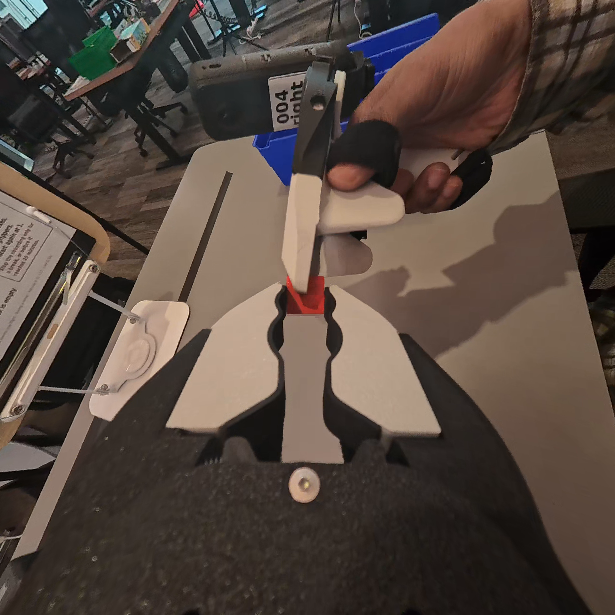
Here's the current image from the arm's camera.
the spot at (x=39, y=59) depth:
2969 mm.
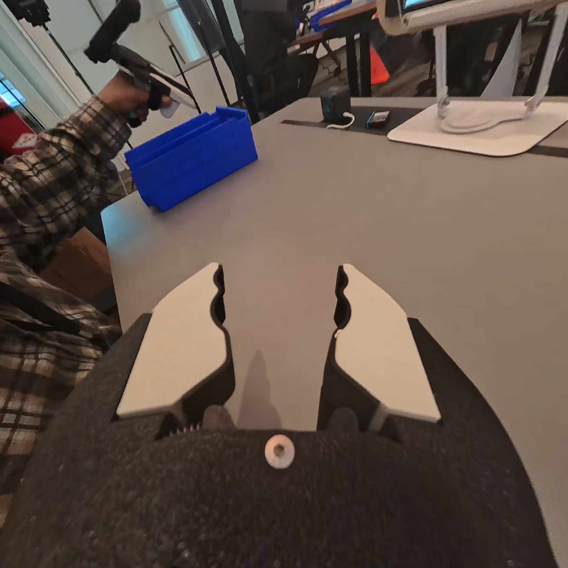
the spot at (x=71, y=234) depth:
483 mm.
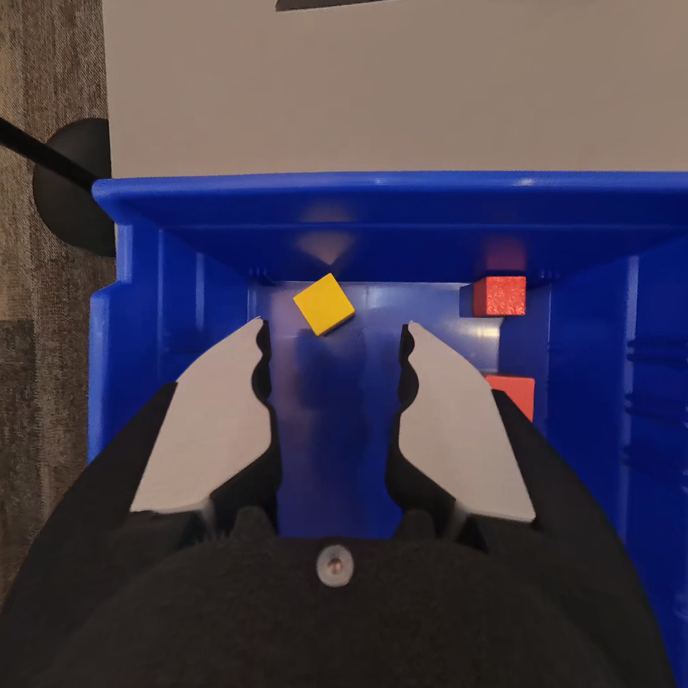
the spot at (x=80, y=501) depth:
60 mm.
